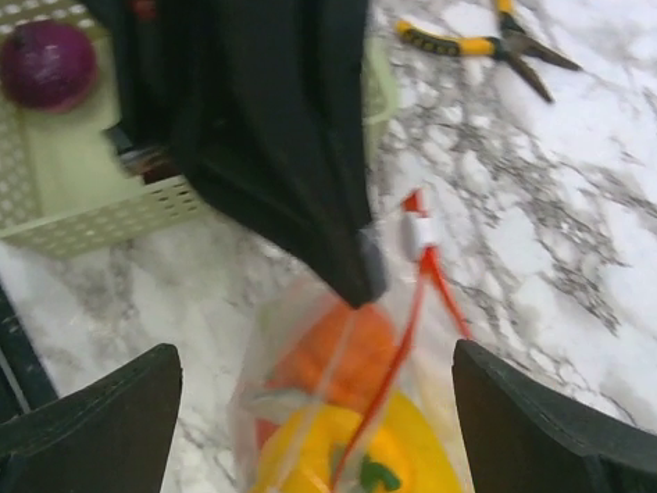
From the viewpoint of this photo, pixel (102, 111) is 46.8 centimetres away.
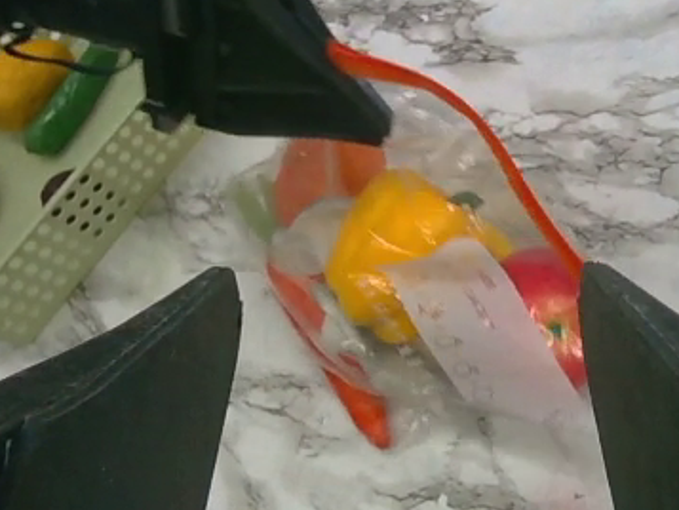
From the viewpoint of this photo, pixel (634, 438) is 10.8 centimetres away.
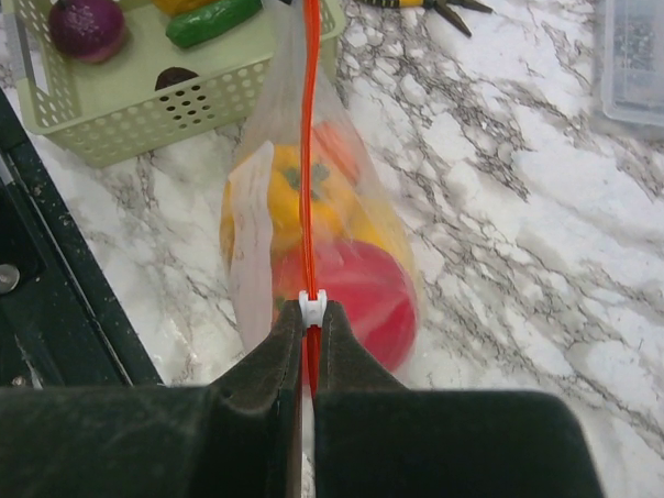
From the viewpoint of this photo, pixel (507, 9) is 48.5 centimetres away.
